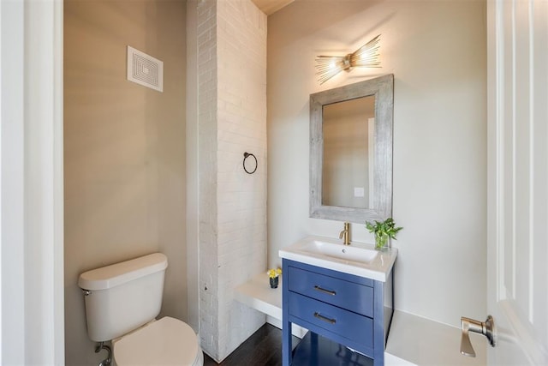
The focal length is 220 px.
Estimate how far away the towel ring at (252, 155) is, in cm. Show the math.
Edge pixels: (250, 152), (250, 174)
Actual size ≈ 17.8 cm
Size in pixels = 174 − 152 = 22 px
Distance from the camera = focal length × actual size / size in pixels = 220 × 17.8 / 22 = 178.0 cm
